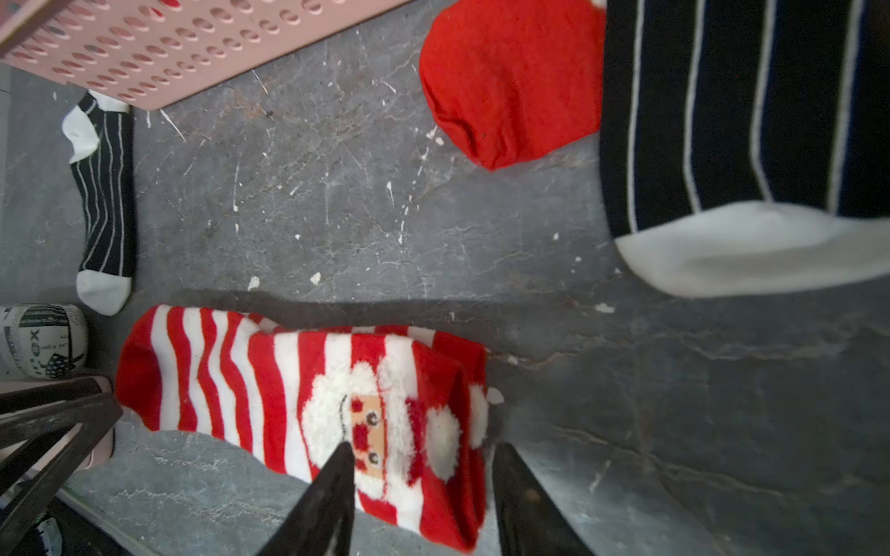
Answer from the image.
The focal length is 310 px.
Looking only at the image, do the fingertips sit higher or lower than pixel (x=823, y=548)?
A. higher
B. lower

A. higher

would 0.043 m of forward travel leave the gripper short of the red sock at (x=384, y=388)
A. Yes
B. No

B. No

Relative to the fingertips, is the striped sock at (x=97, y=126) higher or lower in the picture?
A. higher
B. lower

A. higher

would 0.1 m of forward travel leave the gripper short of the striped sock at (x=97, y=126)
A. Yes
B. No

A. Yes

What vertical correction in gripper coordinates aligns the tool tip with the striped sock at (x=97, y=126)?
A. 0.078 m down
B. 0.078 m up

B. 0.078 m up

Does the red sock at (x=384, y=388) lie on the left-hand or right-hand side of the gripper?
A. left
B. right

A. left

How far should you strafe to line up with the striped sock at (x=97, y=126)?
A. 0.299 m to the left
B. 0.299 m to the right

A. 0.299 m to the left

